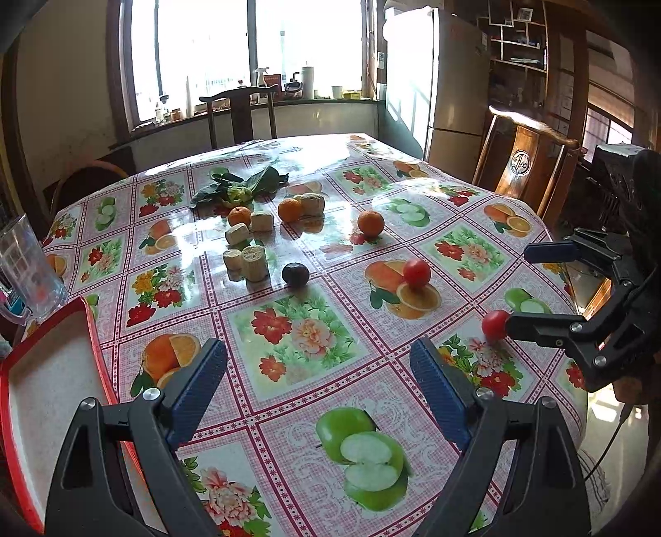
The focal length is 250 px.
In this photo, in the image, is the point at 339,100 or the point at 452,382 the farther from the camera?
the point at 339,100

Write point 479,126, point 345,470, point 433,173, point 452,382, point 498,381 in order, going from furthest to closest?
point 479,126 → point 433,173 → point 498,381 → point 345,470 → point 452,382

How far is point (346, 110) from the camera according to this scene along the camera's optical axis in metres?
1.55

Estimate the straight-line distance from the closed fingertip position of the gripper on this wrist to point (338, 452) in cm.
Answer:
9.4

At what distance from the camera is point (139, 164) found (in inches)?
48.00

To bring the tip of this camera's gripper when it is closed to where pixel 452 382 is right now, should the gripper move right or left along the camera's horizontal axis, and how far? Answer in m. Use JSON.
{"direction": "right", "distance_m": 0.048}

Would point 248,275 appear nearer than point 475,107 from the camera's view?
Yes

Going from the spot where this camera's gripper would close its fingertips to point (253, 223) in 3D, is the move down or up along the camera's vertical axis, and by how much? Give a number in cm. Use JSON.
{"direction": "up", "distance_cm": 10.0}

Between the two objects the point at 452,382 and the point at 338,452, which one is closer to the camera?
the point at 452,382

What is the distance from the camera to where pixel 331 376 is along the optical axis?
191 mm

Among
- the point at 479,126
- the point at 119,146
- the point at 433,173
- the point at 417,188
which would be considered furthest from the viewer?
the point at 479,126

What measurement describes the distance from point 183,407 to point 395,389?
0.527 ft

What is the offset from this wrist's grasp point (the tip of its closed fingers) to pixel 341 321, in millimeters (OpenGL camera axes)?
(22, -12, -101)

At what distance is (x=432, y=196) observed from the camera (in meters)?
0.40

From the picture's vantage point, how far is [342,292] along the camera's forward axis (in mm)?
261

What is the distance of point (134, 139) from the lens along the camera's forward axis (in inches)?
43.84

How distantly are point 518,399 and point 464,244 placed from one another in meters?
0.22

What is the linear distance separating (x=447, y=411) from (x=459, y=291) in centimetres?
22.1

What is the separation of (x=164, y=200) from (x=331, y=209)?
12.13 inches

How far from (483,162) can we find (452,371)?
3.718ft

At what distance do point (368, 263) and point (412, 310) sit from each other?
0.08 meters

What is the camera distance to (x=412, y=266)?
0.825ft

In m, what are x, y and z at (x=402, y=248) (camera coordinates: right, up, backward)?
(0.110, 0.029, -0.316)

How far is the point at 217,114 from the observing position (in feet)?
3.99

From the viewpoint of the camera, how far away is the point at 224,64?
1.15m

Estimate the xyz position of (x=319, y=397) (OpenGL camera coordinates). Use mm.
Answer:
(1, -97, -177)

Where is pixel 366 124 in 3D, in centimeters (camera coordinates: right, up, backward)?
(36.9, 110.3, -165.9)
